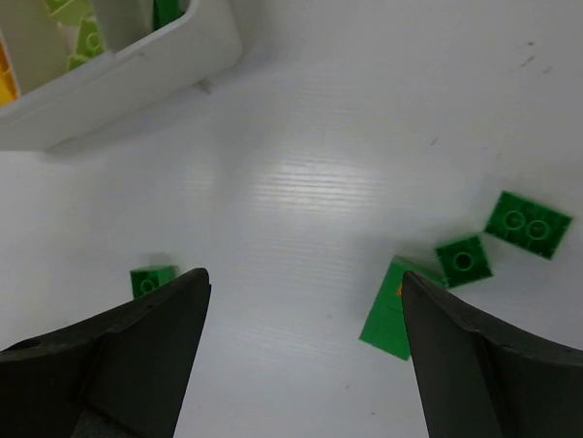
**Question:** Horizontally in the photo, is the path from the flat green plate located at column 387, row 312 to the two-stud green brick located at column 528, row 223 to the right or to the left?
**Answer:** Right

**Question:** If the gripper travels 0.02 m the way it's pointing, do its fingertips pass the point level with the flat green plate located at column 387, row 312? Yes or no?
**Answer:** No

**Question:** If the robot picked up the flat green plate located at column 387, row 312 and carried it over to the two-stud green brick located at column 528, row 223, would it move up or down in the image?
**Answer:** Up

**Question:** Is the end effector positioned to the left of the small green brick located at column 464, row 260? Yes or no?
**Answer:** Yes

